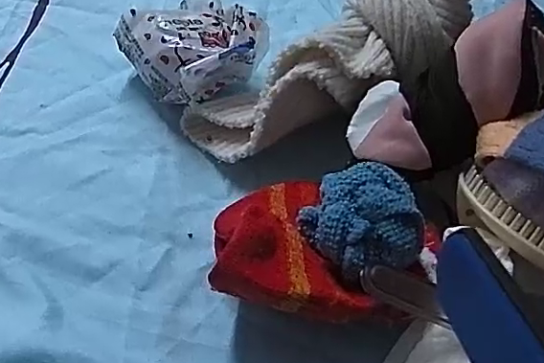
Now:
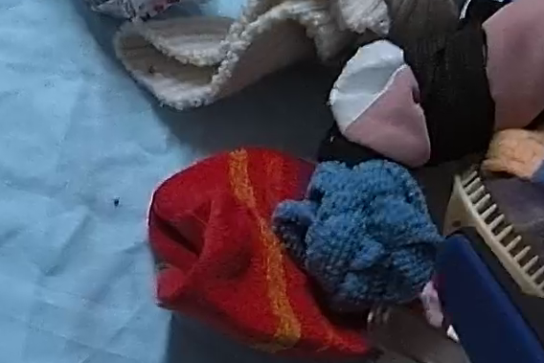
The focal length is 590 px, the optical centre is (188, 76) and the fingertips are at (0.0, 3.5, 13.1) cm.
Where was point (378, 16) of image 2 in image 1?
[380, 62]
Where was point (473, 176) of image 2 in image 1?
[473, 171]
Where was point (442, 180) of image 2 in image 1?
[450, 180]
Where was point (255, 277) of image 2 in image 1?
[279, 260]
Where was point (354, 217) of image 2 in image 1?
[343, 204]
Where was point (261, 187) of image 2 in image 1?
[292, 205]
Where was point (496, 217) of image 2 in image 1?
[490, 198]
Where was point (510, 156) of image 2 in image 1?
[489, 144]
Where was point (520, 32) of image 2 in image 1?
[481, 42]
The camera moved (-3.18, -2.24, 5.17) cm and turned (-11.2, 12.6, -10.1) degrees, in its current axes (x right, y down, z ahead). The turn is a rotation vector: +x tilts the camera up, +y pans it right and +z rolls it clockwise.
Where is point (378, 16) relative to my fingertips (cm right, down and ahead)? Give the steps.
Same point in image 1: (380, 62)
Lens distortion: small
Corrected for the turn = (380, 62) rotated by (11.2, -12.6, 10.1) degrees = (256, -30)
Shift in x = 256 - 378 = -122 px
Pixels from centre = 256 - 188 = 68 px
Depth = (focal length * move right - pixels from centre * move ahead) / shift = (590 * (-3.18) - 68 * 5.17) / (-122) = (-1876.2 - 351.56) / (-122) = -2227.76 / (-122) = 18.3 cm
Right of the camera: about 6.1 cm
Down from the camera: about -1.9 cm
From the fingertips = (right, down, depth) - fingertips = (6.1, -1.9, 18.3) - (0.0, 3.5, 13.1) = (6.1, -5.4, 5.2) cm
Is that point where the fingertips would close? no
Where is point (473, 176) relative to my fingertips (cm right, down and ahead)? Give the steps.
Same point in image 1: (473, 171)
Lens distortion: noticeable, but triangulation still works here
Corrected for the turn = (473, 171) rotated by (11.2, -12.6, 10.1) degrees = (314, 86)
Shift in x = 314 - 473 = -159 px
Pixels from centre = 314 - 188 = 126 px
Depth = (focal length * move right - pixels from centre * move ahead) / shift = (590 * (-3.18) - 126 * 5.17) / (-159) = (-1876.2 - 651.42) / (-159) = -2527.62 / (-159) = 15.9 cm
Right of the camera: about 8.5 cm
Down from the camera: about 3.0 cm
From the fingertips = (right, down, depth) - fingertips = (8.5, 3.0, 15.9) - (0.0, 3.5, 13.1) = (8.5, -0.5, 2.8) cm
Is that point where the fingertips would close? no
